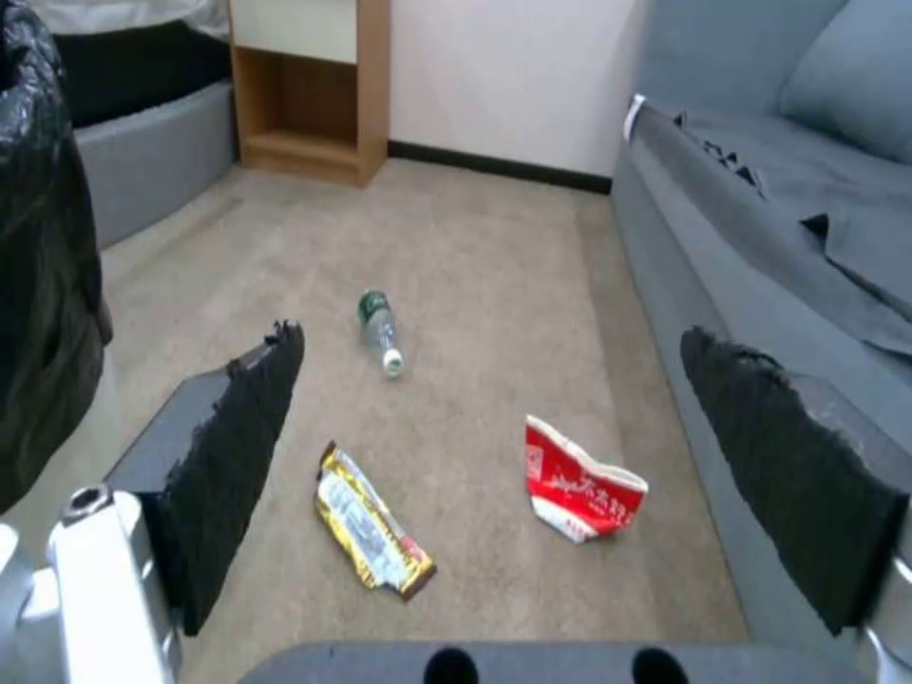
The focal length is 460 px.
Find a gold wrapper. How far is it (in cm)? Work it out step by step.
Location: (373, 520)
Edge pixels: (318, 472), (414, 592)
Size in the image = √((414 − 318)² + (592 − 472)²) = 154 px
Real size ≈ 17.9 cm
Depth = focal length × real size ÷ size in the image = 460 × 17.9 ÷ 154 = 53.5 cm
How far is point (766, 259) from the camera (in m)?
0.566
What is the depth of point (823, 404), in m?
0.087
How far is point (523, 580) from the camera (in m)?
0.555
